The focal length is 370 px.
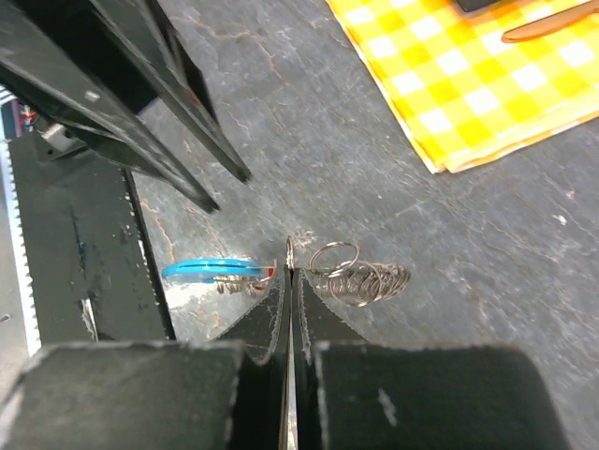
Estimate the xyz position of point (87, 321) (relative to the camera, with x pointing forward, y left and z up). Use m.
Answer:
(0.332, 0.193, -0.087)

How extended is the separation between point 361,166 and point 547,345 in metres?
0.212

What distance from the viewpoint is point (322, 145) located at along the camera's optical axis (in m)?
0.359

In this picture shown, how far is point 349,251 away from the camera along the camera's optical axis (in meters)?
0.325

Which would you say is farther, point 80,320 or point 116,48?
point 80,320

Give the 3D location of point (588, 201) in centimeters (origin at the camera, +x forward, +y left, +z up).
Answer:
(31.3, -25.1, 2.1)

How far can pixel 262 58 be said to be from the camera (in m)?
0.399

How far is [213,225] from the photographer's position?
1.143ft

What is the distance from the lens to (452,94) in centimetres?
35.2

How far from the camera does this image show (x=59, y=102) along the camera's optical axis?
14.7 centimetres

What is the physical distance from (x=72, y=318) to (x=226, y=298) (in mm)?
146

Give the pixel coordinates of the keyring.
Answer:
(360,278)

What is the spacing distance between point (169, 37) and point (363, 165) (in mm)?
233

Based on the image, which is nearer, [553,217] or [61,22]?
[61,22]

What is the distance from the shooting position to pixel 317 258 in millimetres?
327

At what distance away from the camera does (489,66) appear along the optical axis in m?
0.357

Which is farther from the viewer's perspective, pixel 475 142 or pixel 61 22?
pixel 475 142

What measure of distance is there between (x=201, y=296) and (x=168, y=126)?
0.186 metres
